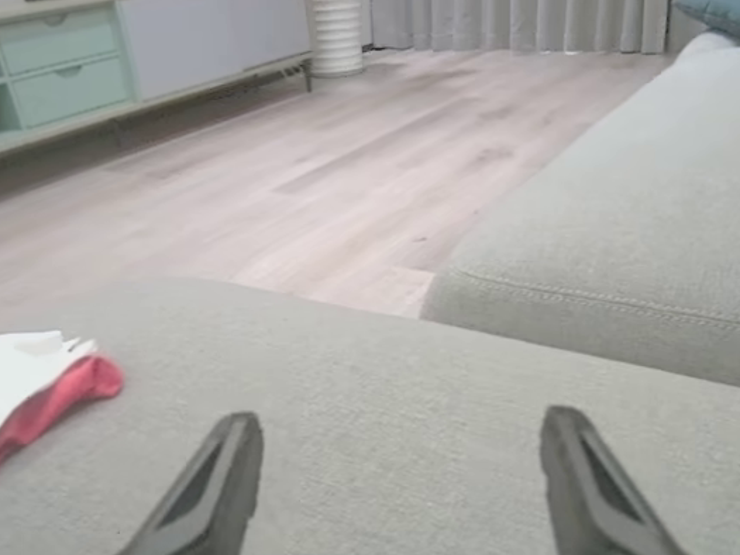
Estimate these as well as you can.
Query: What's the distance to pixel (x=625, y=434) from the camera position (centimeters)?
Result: 33.5 cm
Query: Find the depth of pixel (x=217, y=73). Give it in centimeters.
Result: 283.6 cm
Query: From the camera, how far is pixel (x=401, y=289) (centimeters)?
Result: 138.0 cm
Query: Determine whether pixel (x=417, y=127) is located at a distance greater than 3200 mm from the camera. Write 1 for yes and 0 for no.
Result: 0
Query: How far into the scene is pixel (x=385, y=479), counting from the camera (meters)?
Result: 0.313 m
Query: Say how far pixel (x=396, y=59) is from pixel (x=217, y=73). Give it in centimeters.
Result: 134.7 cm
